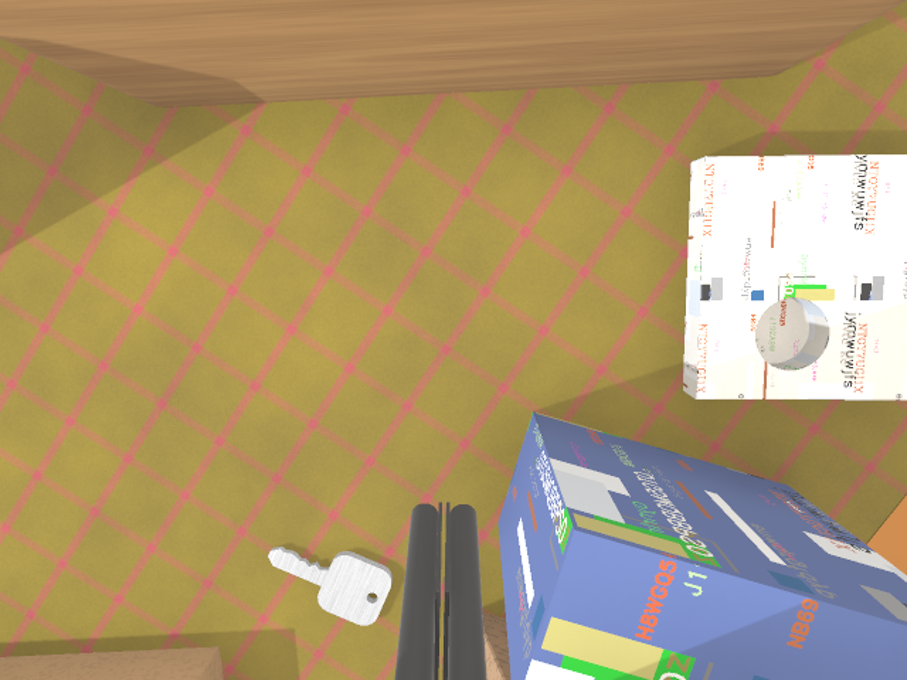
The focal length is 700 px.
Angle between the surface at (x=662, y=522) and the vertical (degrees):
0
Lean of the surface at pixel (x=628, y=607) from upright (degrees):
90
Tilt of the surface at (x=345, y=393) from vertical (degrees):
90
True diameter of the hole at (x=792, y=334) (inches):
0.9
